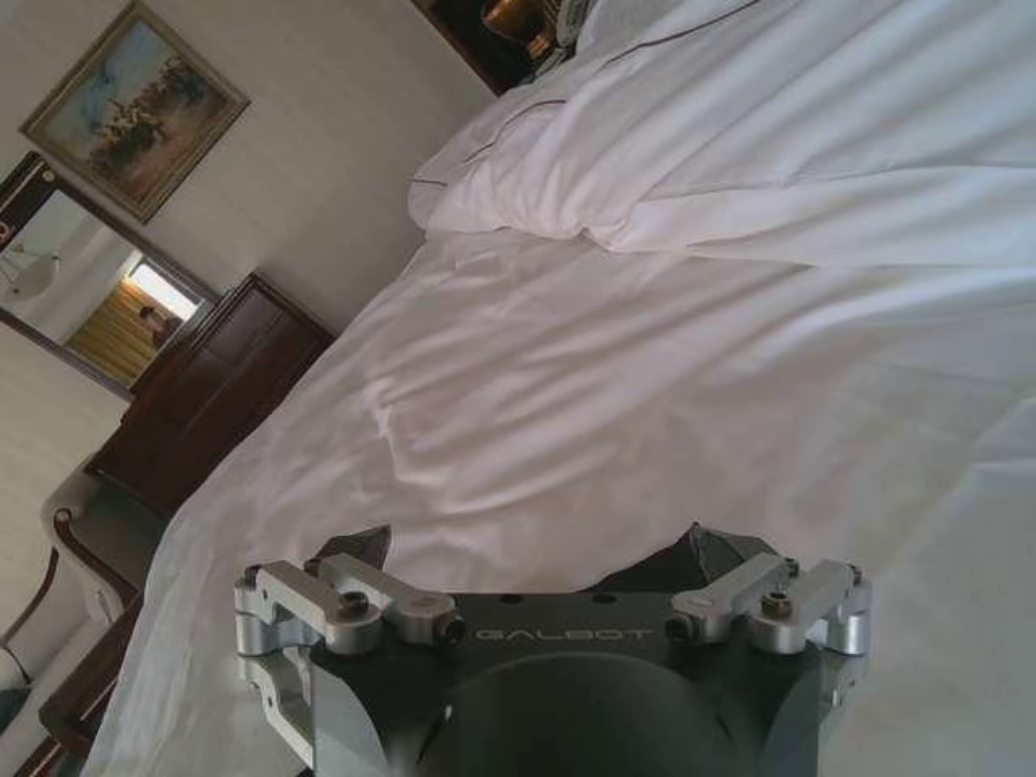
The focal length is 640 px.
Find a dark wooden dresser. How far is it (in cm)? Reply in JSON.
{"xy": [229, 371], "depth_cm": 293.8}
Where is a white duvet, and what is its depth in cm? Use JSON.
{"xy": [742, 311], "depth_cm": 42.7}
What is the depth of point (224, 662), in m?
0.728
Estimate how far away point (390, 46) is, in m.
3.262
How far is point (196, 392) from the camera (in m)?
2.913
